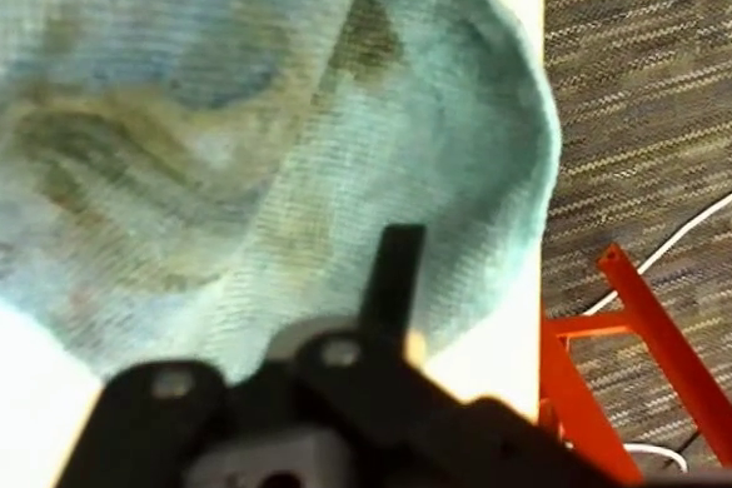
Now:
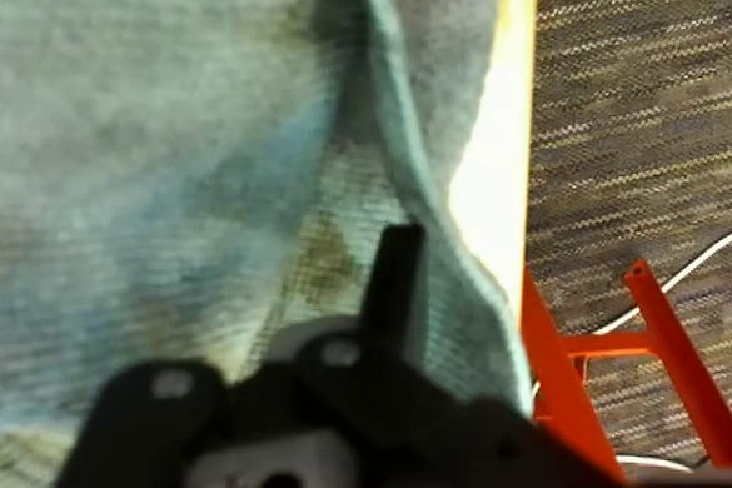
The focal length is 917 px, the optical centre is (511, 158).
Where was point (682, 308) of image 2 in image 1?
[658, 291]
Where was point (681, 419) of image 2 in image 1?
[662, 403]
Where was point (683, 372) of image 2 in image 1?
[663, 344]
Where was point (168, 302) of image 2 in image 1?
out of view
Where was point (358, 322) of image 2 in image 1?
on the gripper
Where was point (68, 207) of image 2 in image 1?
out of view
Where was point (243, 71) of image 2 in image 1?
out of view
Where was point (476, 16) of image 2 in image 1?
out of view
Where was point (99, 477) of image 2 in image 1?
on the gripper
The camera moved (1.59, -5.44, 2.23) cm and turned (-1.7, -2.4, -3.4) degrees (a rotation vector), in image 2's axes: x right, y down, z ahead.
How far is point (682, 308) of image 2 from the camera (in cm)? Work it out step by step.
In image 1: (658, 291)
Lens distortion: small
Corrected for the turn = (658, 291) rotated by (1.7, 2.4, 3.4) degrees = (690, 274)
Shift in y = 274 − 308 = -34 px
Pixels from centre = 274 − 158 = 116 px
Depth = (focal length × move down − pixels from centre × move ahead) ÷ shift = (917 × (-5.44) − 116 × 2.23) ÷ (-34) = (-4988.48 − 258.68) ÷ (-34) = -5247.16 ÷ (-34) = 154.3 cm
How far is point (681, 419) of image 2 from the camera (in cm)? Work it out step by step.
In image 1: (662, 403)
Lens distortion: small
Corrected for the turn = (662, 403) rotated by (1.7, 2.4, 3.4) degrees = (686, 385)
Shift in y = 385 − 419 = -34 px
Pixels from centre = 385 − 158 = 227 px
Depth = (focal length × move down − pixels from centre × move ahead) ÷ shift = (917 × (-5.44) − 227 × 2.23) ÷ (-34) = (-4988.48 − 506.21) ÷ (-34) = -5494.69 ÷ (-34) = 161.6 cm
